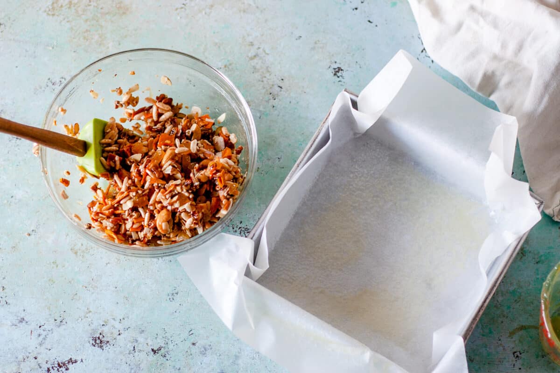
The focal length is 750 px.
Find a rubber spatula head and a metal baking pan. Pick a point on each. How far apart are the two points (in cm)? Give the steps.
Rubber spatula head: pixel (92, 146), depth ≈ 65.1 cm
Metal baking pan: pixel (492, 271), depth ≈ 64.8 cm
Difference in the image plane ≈ 36.4 cm
Depth difference = 65.1 - 64.8 = 0.3 cm
Total distance = √(difference in the image plane² + depth difference²) = √(36.4² + 0.3²) = 36.4 cm
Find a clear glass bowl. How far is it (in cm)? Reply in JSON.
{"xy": [147, 75], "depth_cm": 72.3}
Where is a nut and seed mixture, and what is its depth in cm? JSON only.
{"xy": [163, 174], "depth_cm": 64.8}
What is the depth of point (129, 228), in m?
0.649
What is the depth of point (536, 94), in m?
0.683
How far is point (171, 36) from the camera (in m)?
0.740
